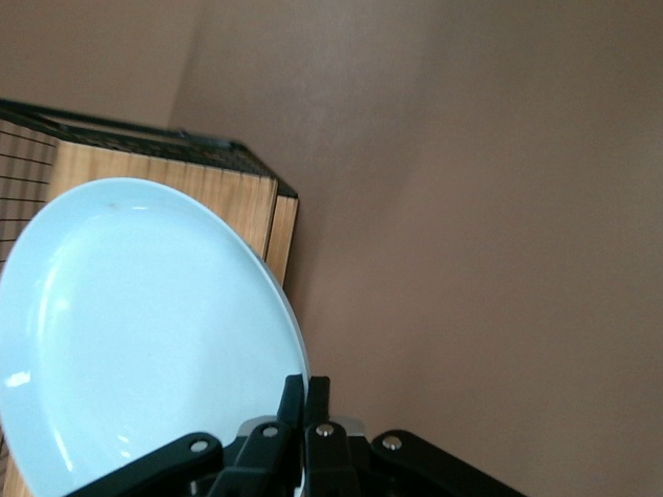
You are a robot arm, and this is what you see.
Quick check: how far is the plate at (143,332) from the spot at (506,242), in m?
0.364

Quick check: how far is the spot at (333,128) from the spot at (125,80), in m?
0.221

Quick check: how far is the spot at (116,283) from the spot at (461,23), in m?
0.406

Quick check: how far is the spot at (346,77) from the spot at (627,326), in m?
0.397

Determine whether the plate at (143,332) is positioned at a distance of less than 0.3 metres from the camera. Return a boolean.
true

Could you estimate how far the spot at (461,23) is from the camera, in m?
0.411

